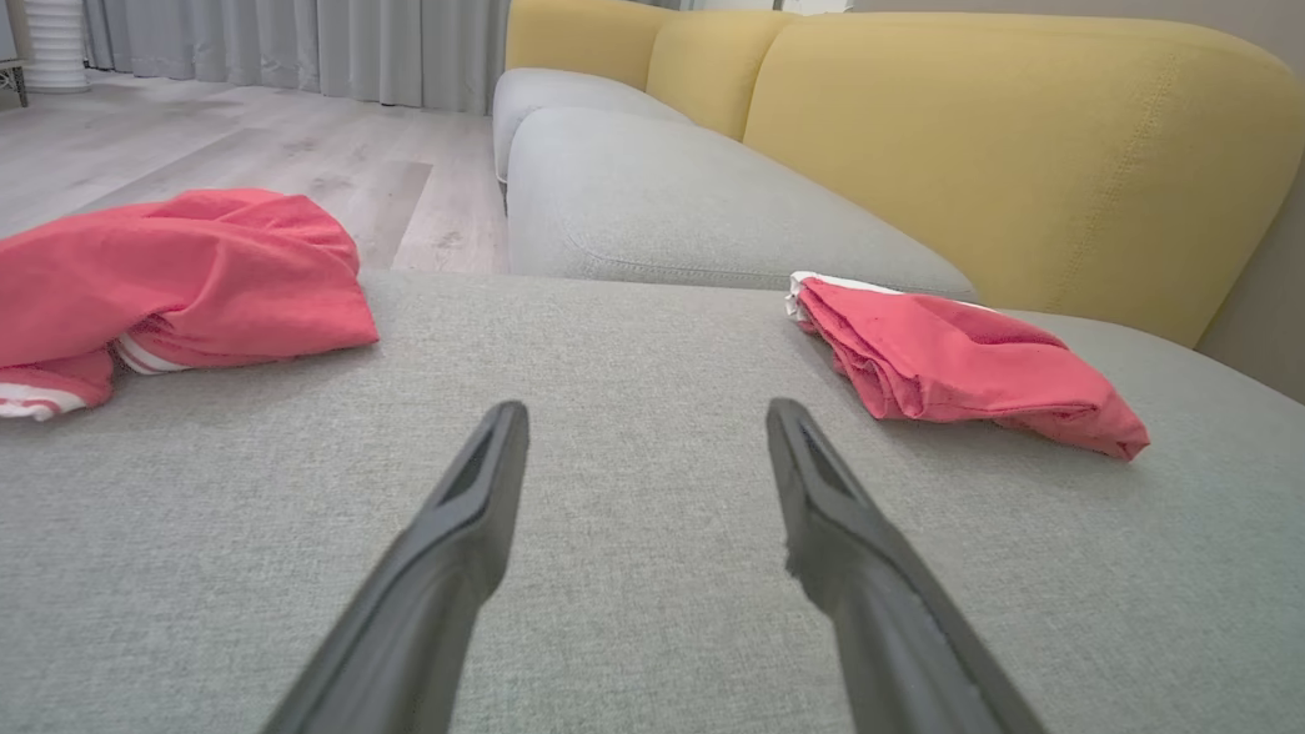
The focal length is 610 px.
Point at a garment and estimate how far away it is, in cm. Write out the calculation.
Pixel: (201, 278)
Endpoints: (74, 217), (110, 372)
Apparent size = √((110 − 74)² + (372 − 217)²) = 159 px
Real size ≈ 6.3 cm
Distance from the camera = focal length × real size ÷ apparent size = 610 × 6.3 ÷ 159 = 24.2 cm
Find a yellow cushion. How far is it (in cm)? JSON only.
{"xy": [1073, 147], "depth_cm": 72.0}
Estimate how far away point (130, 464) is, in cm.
21.5
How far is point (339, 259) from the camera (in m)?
0.326
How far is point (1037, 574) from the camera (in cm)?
24.1
